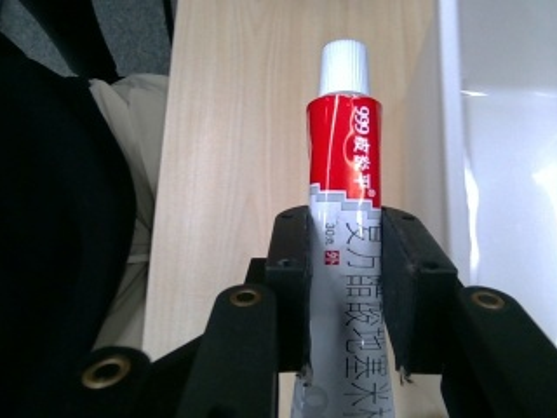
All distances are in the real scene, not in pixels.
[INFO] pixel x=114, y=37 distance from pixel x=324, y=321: 122.0 cm
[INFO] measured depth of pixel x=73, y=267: 32.5 cm
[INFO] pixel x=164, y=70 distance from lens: 105.2 cm
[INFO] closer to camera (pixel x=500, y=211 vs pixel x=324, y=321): pixel x=324, y=321
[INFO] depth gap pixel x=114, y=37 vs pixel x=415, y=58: 79.8 cm
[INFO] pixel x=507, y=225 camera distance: 25.2 cm
